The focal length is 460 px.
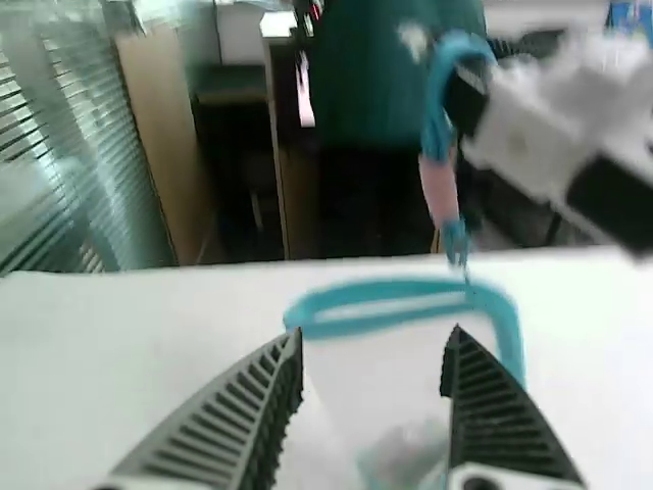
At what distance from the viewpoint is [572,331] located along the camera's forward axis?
516 millimetres

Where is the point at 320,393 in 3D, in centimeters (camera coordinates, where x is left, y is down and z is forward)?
(0.6, 14.8, 46.6)

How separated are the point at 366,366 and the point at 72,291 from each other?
0.437 metres

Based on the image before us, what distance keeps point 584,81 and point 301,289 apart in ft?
1.605

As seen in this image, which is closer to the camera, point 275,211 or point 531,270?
point 531,270

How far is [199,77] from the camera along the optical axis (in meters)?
1.631

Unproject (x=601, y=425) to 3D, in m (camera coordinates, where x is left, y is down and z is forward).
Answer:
(-0.243, 0.158, 0.409)

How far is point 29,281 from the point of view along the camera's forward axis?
675mm

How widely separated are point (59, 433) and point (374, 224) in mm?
962

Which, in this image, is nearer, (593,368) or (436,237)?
(593,368)

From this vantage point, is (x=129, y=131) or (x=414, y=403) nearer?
(x=414, y=403)

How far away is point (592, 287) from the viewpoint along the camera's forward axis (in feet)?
1.909

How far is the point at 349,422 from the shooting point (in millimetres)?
434

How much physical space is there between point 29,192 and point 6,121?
121mm

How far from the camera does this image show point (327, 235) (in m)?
1.330

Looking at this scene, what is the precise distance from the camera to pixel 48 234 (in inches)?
33.07

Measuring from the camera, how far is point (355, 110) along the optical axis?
1.051m
